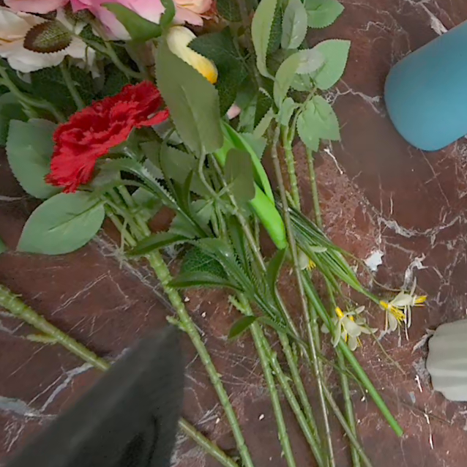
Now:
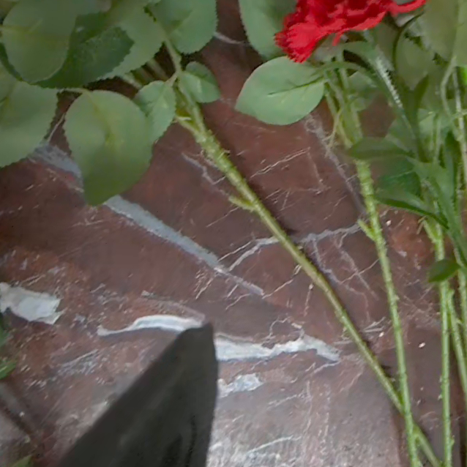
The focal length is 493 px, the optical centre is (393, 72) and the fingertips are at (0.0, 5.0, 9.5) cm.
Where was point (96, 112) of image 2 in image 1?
out of view
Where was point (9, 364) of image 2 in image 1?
out of view
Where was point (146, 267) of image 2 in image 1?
out of view
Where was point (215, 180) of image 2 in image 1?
[12, 329]
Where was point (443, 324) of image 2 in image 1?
[270, 384]
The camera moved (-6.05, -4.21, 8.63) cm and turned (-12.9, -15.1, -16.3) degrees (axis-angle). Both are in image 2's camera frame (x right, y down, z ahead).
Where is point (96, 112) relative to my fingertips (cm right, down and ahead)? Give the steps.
In image 1: out of view, so can't triangulate
Depth: about 21.4 cm
Right of the camera = (x - centre x) * depth / focal length = (96 - 393) * 21.4 / 493 = -12.9 cm
Down from the camera = (y - centre y) * depth / focal length = (112 - 72) * 21.4 / 493 = 1.7 cm
Offset = (right, down, depth) - fingertips = (-12.9, 1.7, 21.4) - (0.0, 5.0, 9.5) = (-12.9, -3.3, 11.9) cm
Is that point where the fingertips would close? no
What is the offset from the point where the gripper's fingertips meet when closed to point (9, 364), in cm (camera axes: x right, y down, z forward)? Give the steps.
In image 1: out of view, so can't triangulate
Depth: about 17.9 cm
Right of the camera: about -14.0 cm
Down from the camera: about 10.0 cm
Offset = (right, down, depth) - fingertips = (-14.0, 10.0, 17.9) - (0.0, 5.0, 9.5) = (-14.0, 5.0, 8.4) cm
Is that point where the fingertips would close? no
